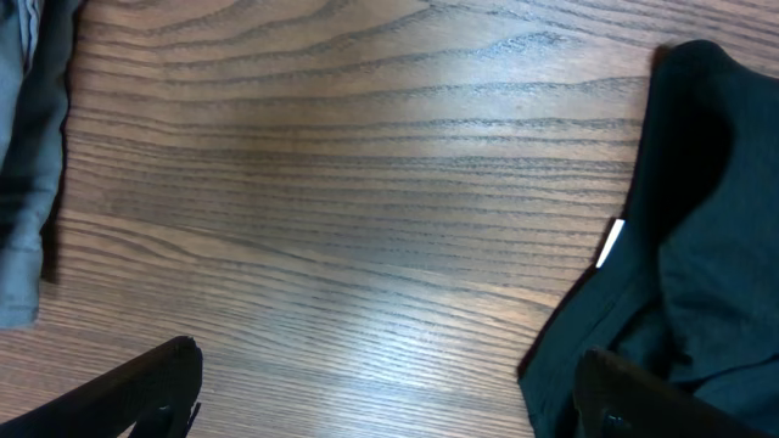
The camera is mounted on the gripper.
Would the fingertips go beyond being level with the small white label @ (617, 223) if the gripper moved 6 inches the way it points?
Yes.
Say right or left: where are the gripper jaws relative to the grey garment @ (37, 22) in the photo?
right
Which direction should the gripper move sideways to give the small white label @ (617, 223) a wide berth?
left
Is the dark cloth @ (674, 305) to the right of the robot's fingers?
Yes.
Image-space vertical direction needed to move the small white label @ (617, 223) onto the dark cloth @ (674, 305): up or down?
down
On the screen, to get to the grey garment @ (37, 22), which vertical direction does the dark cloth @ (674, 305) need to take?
up
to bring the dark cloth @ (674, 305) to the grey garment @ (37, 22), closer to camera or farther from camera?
closer
